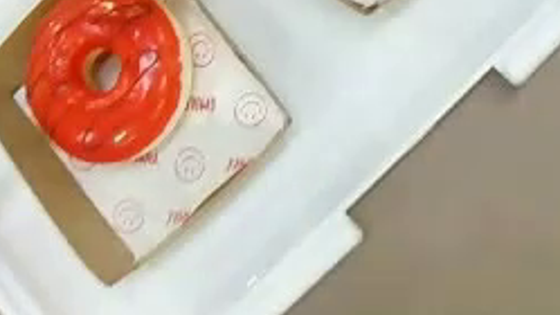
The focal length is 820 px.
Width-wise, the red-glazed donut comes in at 3.3 inches.
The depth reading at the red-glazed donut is 15.1 inches.
